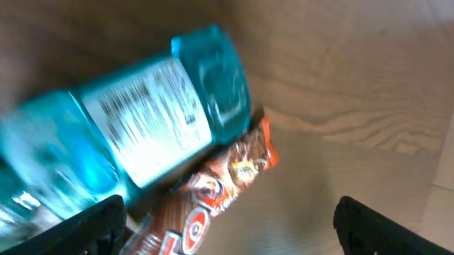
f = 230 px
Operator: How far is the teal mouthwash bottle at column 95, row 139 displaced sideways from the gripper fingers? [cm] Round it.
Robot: Should be 7 cm left.
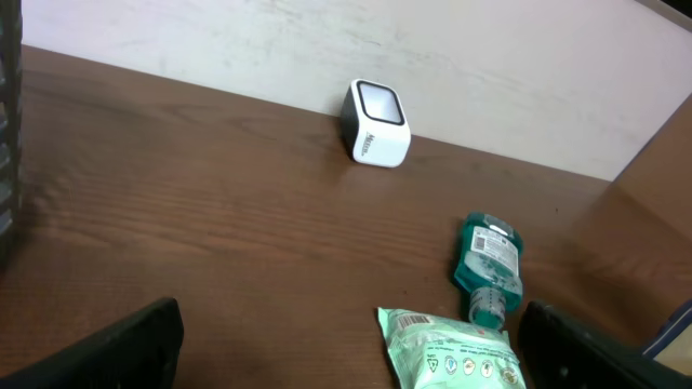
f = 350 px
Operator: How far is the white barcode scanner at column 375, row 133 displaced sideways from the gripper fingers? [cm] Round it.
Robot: Should be 4 cm right.
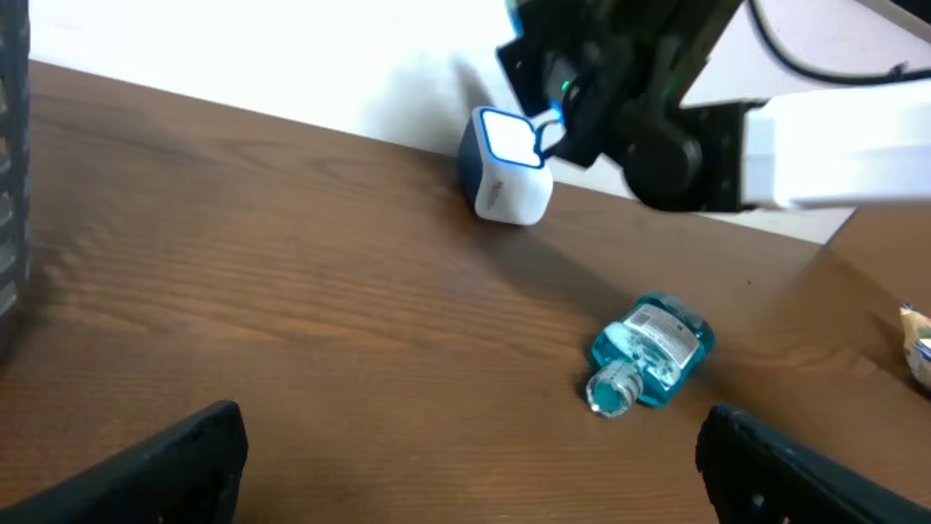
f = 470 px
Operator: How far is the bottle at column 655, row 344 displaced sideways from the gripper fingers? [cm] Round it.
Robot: Should be 14 cm right.
